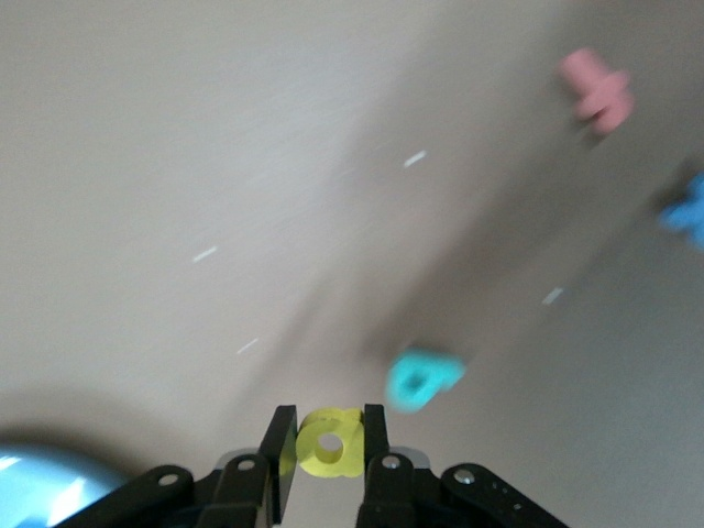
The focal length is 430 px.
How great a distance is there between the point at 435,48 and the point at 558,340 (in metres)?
0.140

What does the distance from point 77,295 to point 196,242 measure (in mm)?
73

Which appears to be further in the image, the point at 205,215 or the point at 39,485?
the point at 39,485

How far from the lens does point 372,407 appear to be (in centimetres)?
15.7

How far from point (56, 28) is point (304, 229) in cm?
13.5

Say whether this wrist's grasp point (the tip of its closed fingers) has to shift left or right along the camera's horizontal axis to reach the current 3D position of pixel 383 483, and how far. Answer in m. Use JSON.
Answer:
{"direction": "right", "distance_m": 0.017}

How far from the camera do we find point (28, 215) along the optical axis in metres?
0.207

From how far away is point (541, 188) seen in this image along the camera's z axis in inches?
7.08

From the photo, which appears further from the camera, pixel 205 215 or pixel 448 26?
pixel 205 215

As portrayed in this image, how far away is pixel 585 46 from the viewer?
0.537 ft

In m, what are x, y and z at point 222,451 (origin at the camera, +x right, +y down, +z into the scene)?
(-0.073, 0.101, 0.234)

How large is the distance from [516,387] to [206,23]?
0.704 feet

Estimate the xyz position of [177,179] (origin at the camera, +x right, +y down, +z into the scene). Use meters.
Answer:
(-0.081, -0.041, 0.194)

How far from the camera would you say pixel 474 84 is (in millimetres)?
171

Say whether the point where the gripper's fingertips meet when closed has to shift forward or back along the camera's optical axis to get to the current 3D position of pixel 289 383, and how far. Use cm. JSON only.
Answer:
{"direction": "forward", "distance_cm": 5.4}

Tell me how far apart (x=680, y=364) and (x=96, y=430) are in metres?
0.303

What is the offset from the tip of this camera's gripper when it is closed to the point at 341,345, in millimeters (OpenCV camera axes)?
(4, -24, 45)

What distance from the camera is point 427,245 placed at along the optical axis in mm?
192

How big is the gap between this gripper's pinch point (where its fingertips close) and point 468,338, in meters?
0.080

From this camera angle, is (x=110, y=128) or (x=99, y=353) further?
(x=99, y=353)

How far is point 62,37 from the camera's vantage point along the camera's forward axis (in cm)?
18.2

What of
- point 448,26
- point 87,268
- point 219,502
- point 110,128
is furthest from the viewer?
point 87,268

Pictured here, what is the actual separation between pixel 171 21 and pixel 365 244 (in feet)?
0.408

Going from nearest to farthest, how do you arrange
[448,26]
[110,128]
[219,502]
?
[219,502] → [448,26] → [110,128]

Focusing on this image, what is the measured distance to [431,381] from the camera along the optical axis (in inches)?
7.97

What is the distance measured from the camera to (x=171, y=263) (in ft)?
0.677

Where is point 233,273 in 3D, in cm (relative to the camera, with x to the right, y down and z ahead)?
(-5.8, 0.2, 20.4)
